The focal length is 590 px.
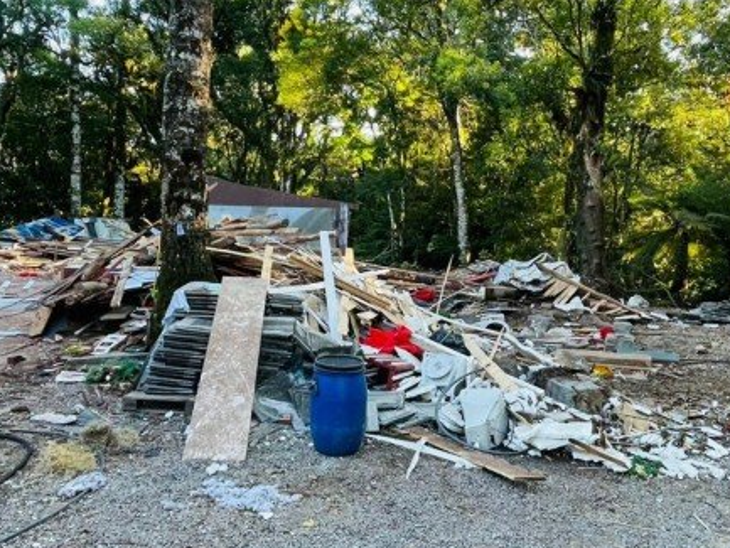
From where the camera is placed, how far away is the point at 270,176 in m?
24.3

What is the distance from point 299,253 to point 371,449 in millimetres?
3995

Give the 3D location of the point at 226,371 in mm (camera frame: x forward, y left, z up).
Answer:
(4588, 1043, -742)

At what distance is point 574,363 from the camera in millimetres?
6143

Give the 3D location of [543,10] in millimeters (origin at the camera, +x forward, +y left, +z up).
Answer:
(11614, -3654, 5352)

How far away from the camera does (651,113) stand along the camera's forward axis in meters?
14.2

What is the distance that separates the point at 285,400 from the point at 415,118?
16.7m

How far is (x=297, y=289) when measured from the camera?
6.13 meters

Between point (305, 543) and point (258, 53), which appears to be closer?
point (305, 543)

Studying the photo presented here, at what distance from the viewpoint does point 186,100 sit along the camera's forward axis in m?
5.63

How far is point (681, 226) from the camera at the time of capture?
1468 cm

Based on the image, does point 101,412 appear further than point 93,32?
No

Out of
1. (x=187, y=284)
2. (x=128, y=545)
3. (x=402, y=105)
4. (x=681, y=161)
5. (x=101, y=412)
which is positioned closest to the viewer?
(x=128, y=545)

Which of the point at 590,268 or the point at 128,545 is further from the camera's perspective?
the point at 590,268

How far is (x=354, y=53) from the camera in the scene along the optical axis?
15746mm

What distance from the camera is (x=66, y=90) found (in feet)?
80.7

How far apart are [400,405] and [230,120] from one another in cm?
2136

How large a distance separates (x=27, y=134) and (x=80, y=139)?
4.56 metres

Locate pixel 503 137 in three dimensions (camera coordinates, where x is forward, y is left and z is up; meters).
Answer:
(17.36, -4.20, 4.12)

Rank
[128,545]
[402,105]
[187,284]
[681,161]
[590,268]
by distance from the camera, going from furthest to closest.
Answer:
[402,105], [681,161], [590,268], [187,284], [128,545]

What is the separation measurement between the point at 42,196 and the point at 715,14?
1060 inches

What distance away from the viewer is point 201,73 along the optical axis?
5709 millimetres

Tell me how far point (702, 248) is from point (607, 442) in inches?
539
